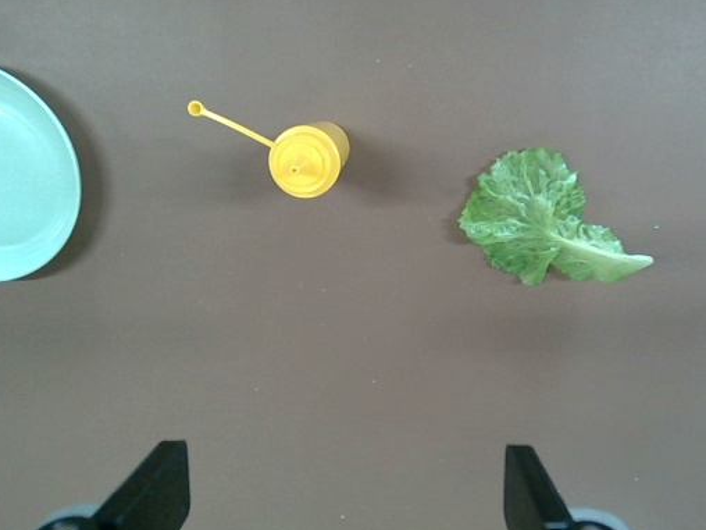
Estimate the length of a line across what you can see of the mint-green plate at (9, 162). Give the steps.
Physical size ≈ 18.3 cm
Opposite edges: (9, 75), (9, 278)
Size in pixels = 278 − 75 = 203 px
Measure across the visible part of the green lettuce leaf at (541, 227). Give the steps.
Physical size ≈ 13.9 cm
Opposite edges: (490, 169), (587, 279)
Size in pixels = √((587 − 490)² + (279 − 169)²) = 147 px
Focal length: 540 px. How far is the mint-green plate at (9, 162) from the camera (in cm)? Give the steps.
Depth = focal length × physical size ÷ size in pixels = 540 × 18.3 ÷ 203 = 48.7 cm
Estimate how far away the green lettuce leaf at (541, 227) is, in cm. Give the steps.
Depth = focal length × physical size ÷ size in pixels = 540 × 13.9 ÷ 147 = 51.1 cm
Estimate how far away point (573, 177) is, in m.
0.48
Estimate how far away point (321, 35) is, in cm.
46.5
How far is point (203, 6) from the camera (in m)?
0.46
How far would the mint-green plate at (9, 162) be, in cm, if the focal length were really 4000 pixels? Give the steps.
Depth = focal length × physical size ÷ size in pixels = 4000 × 18.3 ÷ 203 = 360.6 cm
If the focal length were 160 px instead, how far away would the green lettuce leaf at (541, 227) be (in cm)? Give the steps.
Depth = focal length × physical size ÷ size in pixels = 160 × 13.9 ÷ 147 = 15.1 cm
